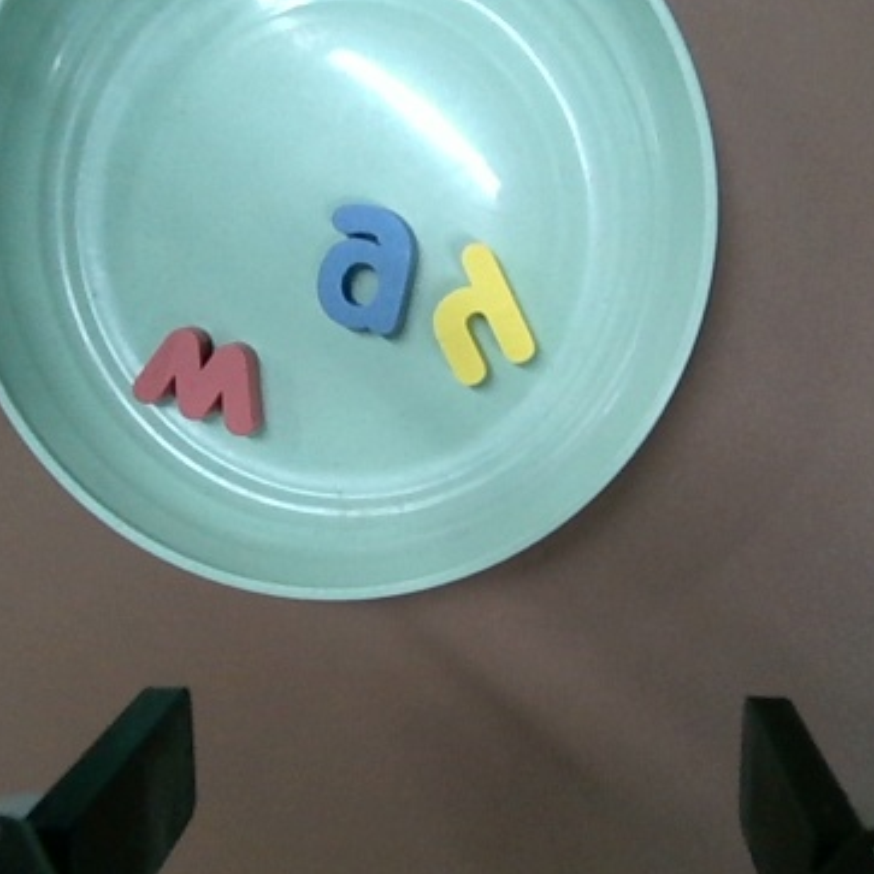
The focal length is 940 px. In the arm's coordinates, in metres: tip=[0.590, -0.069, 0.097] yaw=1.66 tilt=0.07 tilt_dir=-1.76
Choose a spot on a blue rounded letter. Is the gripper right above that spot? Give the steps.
Blue rounded letter: pixel (369, 270)
Going straight down, the gripper lands at: (517, 581)
Gap right in the picture ≈ -0.038 m
Gap up in the picture ≈ 0.089 m
Picture right, in the arm's axes = (cos(yaw), sin(yaw)) = (cos(1.66), sin(1.66)) = (-0.089, 0.996)
Picture up, in the arm's axes = (-sin(yaw), cos(yaw)) = (-0.996, -0.089)
Move = gap right × picture right + gap up × picture up = -0.038 × (-0.089, 0.996) + 0.089 × (-0.996, -0.089) = (-0.085, -0.046) m
New position = tip + move = (0.590, -0.069) + (-0.085, -0.046) = (0.505, -0.115) m
Length of the move = √((-0.085)² + (-0.046)²) = 0.097 m
Lined up (within 0.02 m)? 0.097 ≥ 0.02, so no
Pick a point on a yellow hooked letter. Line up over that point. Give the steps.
Yellow hooked letter: pixel (485, 311)
Going straight down, the gripper lands at: (517, 581)
Gap right in the picture ≈ -0.006 m
Gap up in the picture ≈ 0.077 m
Picture right, in the arm's axes = (cos(yaw), sin(yaw)) = (cos(1.66), sin(1.66)) = (-0.089, 0.996)
Picture up, in the arm's axes = (-sin(yaw), cos(yaw)) = (-0.996, -0.089)
Move = gap right × picture right + gap up × picture up = -0.006 × (-0.089, 0.996) + 0.077 × (-0.996, -0.089) = (-0.076, -0.013) m
New position = tip + move = (0.590, -0.069) + (-0.076, -0.013) = (0.514, -0.082) m
Length of the move = √((-0.076)² + (-0.013)²) = 0.077 m
Lined up before moving (within 0.02 m)? 0.077 ≥ 0.02, so no
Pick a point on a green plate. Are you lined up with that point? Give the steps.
Green plate: pixel (90, 18)
Going straight down, the gripper lands at: (517, 581)
Gap right in the picture ≈ -0.110 m
Gap up in the picture ≈ 0.157 m
Picture right, in the arm's axes = (cos(yaw), sin(yaw)) = (cos(1.66), sin(1.66)) = (-0.089, 0.996)
Picture up, in the arm's axes = (-sin(yaw), cos(yaw)) = (-0.996, -0.089)
Move = gap right × picture right + gap up × picture up = -0.110 × (-0.089, 0.996) + 0.157 × (-0.996, -0.089) = (-0.147, -0.124) m
New position = tip + move = (0.590, -0.069) + (-0.147, -0.124) = (0.443, -0.193) m
Length of the move = √((-0.147)² + (-0.124)²) = 0.192 m
Lined up (within 0.02 m)? 0.192 ≥ 0.02, so no
